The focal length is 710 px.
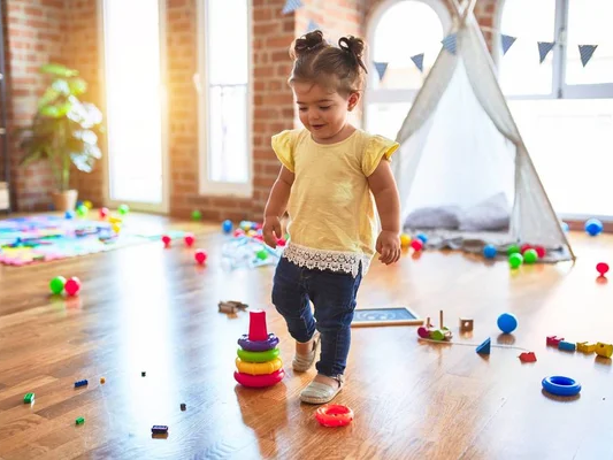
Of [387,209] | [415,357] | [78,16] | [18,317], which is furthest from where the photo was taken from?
[78,16]

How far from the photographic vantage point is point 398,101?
5.15m

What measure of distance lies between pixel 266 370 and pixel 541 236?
241 cm

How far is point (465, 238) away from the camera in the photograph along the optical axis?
4069 millimetres

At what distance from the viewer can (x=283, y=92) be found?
15.7ft

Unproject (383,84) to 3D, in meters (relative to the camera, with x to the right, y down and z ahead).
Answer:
(0.57, -1.07, 5.22)

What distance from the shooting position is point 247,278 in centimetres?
328

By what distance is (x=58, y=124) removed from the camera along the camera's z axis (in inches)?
218

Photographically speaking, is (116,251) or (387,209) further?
(116,251)

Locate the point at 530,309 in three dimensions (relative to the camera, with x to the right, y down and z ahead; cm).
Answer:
(86, 31, 272)

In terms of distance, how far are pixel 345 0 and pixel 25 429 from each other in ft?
13.4

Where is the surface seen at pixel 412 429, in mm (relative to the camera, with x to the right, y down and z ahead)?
(243, 458, 1631)

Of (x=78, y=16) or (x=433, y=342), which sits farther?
(x=78, y=16)

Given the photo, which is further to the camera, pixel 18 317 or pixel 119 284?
pixel 119 284

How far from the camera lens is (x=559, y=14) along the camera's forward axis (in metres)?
4.57

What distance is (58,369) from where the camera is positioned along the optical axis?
2.05 m

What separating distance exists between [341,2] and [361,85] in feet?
11.1

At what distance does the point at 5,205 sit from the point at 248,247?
2696 millimetres

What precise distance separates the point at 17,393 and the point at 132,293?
114 cm

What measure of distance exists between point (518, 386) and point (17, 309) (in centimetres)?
187

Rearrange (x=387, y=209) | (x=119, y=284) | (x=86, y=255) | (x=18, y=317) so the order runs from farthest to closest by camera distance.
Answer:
(x=86, y=255) > (x=119, y=284) > (x=18, y=317) > (x=387, y=209)

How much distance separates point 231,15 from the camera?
16.6 ft

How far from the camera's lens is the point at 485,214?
4221 mm
